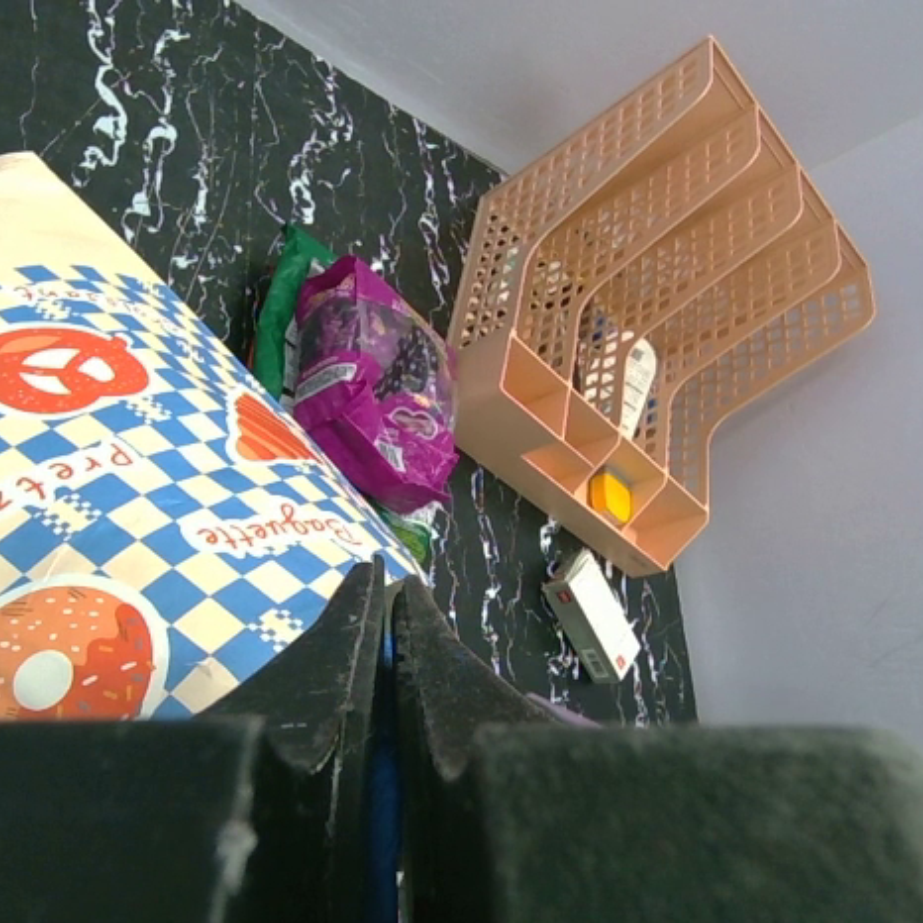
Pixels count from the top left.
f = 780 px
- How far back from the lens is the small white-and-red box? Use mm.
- 722 mm.
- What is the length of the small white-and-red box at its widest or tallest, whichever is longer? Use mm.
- 123 mm.
